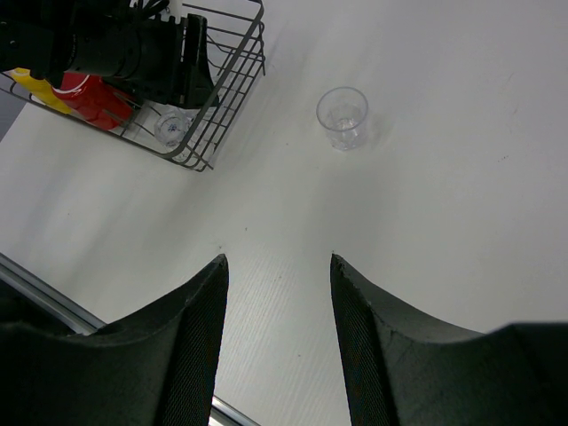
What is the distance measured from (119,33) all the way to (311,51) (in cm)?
31.6

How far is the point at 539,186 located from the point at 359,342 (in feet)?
1.43

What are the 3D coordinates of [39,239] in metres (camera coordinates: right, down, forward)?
(-0.401, 0.042, 0.567)

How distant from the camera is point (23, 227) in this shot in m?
0.58

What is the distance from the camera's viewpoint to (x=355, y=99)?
0.44 metres

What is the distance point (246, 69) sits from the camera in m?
0.56

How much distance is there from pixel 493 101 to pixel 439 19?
15.7cm

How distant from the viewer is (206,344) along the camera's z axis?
10.1 cm

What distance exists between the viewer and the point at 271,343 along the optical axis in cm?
43.2

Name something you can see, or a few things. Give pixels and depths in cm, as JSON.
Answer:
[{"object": "red mug", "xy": [89, 99], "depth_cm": 50.2}]

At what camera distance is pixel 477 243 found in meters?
0.41

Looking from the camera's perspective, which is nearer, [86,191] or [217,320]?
[217,320]

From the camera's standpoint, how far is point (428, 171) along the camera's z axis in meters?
0.45

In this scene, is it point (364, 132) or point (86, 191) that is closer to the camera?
point (364, 132)

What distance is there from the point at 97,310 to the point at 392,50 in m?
0.58

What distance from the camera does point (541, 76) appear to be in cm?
44.6

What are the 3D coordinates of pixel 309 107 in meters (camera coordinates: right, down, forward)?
(0.040, -0.158, 0.516)

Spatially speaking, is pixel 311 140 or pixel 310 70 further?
pixel 310 70
